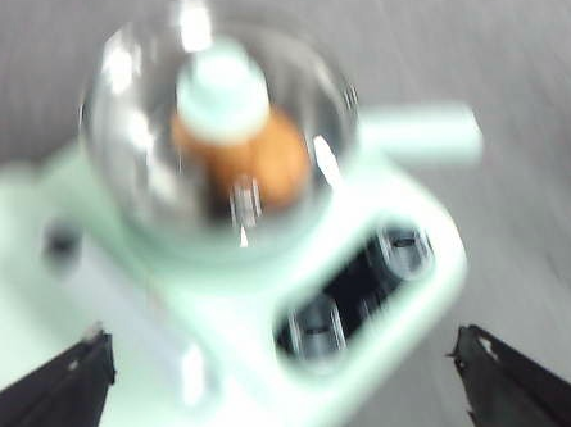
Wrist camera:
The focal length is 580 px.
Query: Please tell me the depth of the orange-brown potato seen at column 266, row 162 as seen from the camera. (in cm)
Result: Maybe 32.1 centimetres.
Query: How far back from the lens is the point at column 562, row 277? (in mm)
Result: It's about 460 millimetres away.
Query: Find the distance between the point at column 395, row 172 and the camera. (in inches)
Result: Maybe 16.8 inches.
